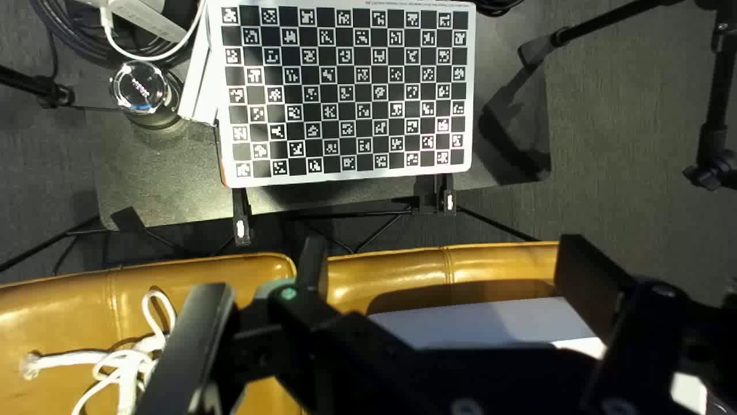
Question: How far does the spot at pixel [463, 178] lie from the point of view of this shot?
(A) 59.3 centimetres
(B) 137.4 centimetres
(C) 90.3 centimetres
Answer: (A) 59.3 centimetres

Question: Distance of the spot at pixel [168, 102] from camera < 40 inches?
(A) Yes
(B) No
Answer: (A) Yes

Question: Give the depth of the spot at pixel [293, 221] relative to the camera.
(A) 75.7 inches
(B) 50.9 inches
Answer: (B) 50.9 inches

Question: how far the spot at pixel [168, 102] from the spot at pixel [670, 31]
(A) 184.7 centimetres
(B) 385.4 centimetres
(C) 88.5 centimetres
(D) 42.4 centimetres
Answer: (A) 184.7 centimetres

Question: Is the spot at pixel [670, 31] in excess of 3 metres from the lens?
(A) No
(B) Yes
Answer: (A) No

